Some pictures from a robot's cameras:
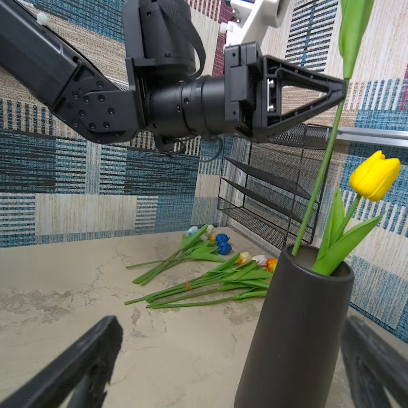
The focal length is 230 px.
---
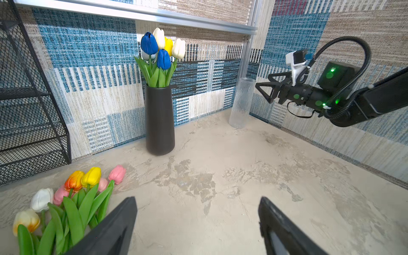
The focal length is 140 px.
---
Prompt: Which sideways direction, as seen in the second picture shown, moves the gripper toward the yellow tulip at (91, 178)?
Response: left

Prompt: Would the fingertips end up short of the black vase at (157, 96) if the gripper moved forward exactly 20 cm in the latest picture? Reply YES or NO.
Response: YES

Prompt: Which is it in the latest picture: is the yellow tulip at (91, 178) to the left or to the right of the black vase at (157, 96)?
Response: left

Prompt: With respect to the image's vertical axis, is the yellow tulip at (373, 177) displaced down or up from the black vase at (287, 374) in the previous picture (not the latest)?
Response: up

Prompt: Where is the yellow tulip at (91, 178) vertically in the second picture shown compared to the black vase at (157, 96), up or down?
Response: down

